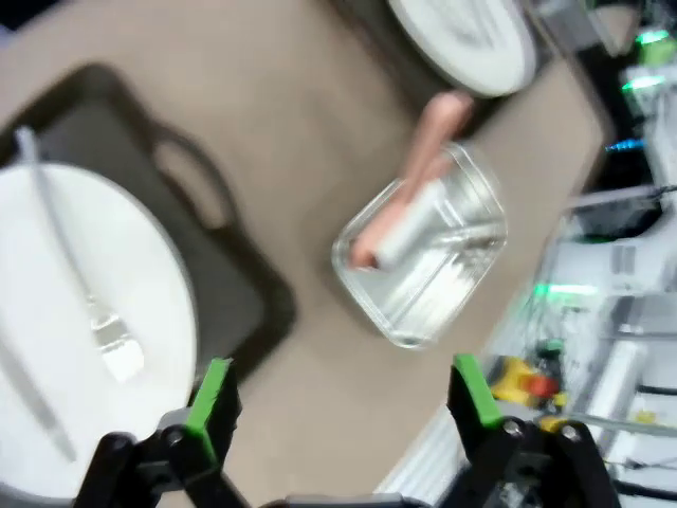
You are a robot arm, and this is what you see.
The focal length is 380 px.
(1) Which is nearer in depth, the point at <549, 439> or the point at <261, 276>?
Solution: The point at <549, 439>, I think.
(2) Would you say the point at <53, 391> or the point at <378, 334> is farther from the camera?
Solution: Looks like the point at <378, 334>.
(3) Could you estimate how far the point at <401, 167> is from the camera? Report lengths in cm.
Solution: It's 40.2 centimeters away.
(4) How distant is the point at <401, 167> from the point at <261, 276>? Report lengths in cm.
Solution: Around 19.1 centimeters, point to point.
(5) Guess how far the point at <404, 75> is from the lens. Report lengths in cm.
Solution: Approximately 40.7 centimeters.
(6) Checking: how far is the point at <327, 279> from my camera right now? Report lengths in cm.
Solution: 35.5 centimeters, roughly.
